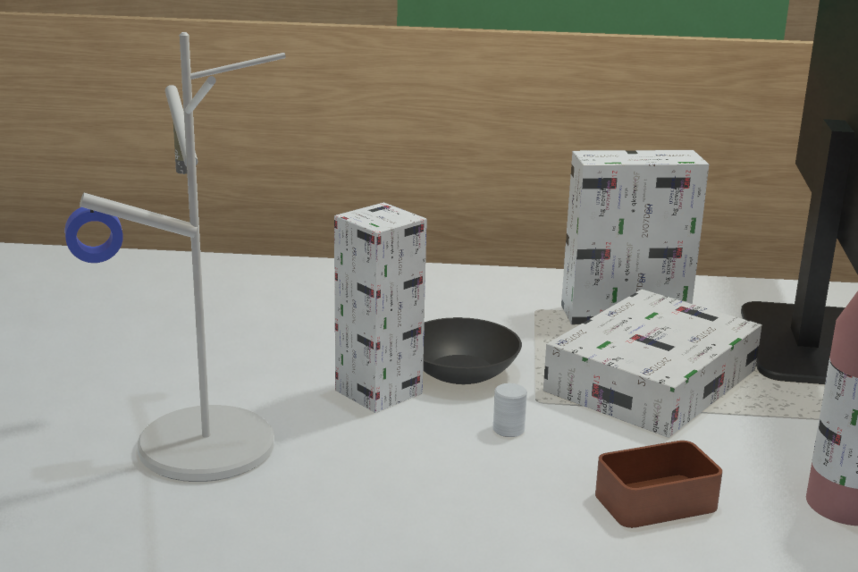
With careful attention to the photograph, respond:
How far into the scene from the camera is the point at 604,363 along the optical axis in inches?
49.85

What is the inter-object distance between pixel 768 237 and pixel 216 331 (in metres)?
0.869

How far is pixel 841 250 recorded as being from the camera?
180.9cm

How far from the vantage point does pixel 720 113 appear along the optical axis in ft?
5.710

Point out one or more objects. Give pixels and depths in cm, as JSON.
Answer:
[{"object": "cylinder", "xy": [509, 409], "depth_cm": 122.3}]

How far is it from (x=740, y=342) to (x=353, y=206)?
0.714 meters

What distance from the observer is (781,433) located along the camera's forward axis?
4.128 ft

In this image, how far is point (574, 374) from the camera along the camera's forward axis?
1.296 m

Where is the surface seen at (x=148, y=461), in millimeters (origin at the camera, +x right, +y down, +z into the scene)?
(-275, 172, 1154)

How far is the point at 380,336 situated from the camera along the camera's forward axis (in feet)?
4.091

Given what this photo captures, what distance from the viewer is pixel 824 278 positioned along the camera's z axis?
140.0cm

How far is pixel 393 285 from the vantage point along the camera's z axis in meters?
1.238

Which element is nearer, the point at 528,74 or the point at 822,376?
the point at 822,376

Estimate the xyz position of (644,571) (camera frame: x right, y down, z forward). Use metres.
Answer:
(0.189, 0.249, 1.027)

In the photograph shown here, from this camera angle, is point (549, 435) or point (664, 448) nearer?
point (664, 448)

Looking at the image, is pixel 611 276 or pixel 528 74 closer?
pixel 611 276

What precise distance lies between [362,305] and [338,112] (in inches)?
23.90

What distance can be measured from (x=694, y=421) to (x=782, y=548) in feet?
0.772
